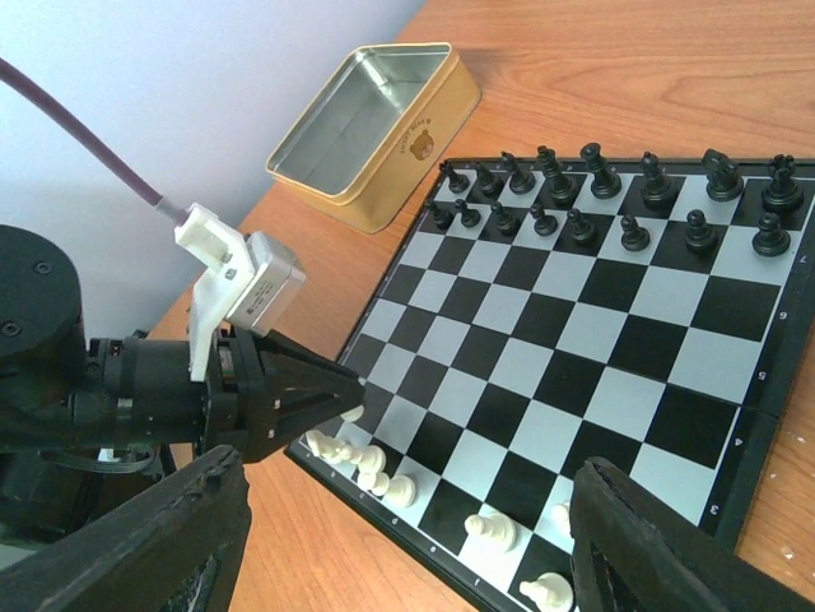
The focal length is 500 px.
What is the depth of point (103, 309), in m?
0.656
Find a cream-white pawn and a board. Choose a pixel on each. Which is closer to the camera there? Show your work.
Cream-white pawn: at (497, 529), depth ≈ 24.7 cm
Board: at (522, 356), depth ≈ 30.1 cm
Compare the depths: 24.7 < 30.1
Closer to the camera: cream-white pawn
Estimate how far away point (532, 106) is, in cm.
43.1
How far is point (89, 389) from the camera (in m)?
0.229
